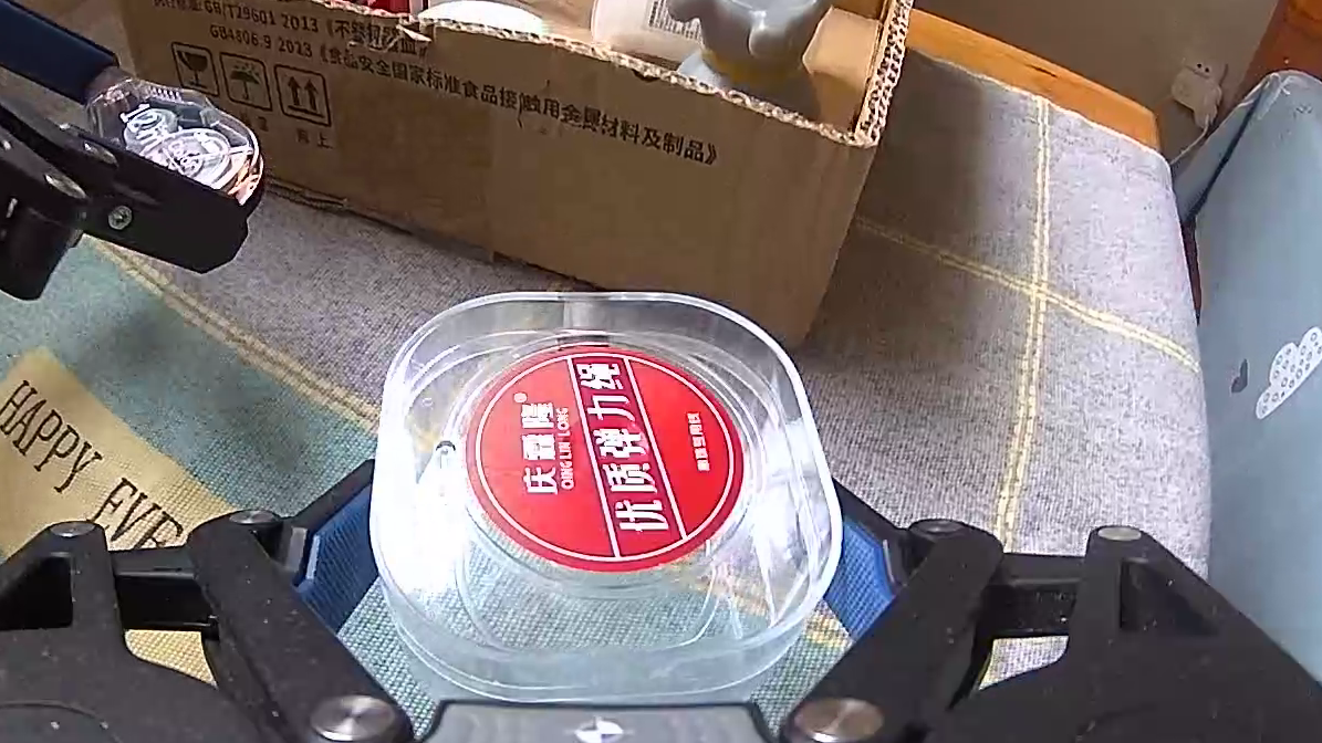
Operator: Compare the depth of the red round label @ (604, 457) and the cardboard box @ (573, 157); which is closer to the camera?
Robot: the red round label
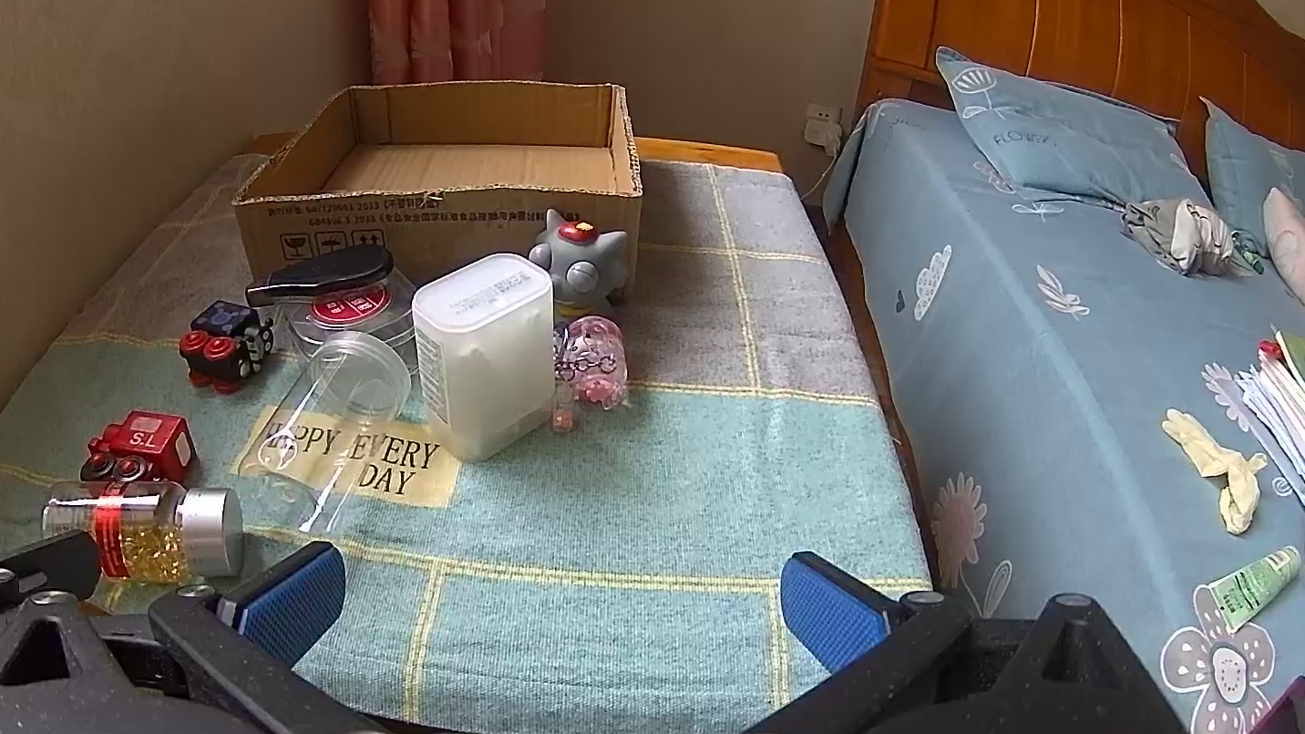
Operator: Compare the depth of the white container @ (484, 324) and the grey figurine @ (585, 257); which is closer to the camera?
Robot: the white container
